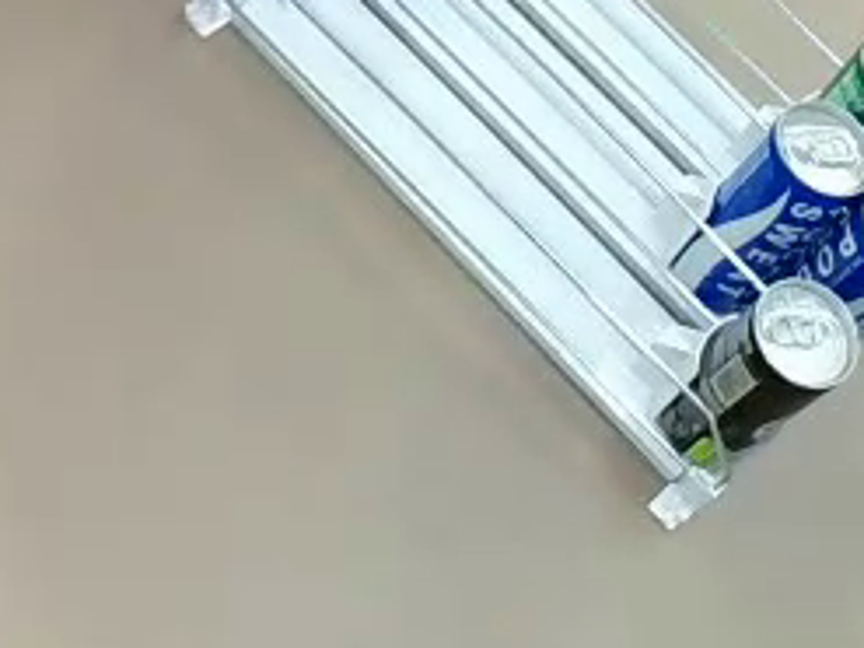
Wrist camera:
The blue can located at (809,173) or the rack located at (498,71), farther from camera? rack
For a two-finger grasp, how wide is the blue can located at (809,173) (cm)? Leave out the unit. 4.8
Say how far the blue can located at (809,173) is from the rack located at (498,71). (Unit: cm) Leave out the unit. 21.5
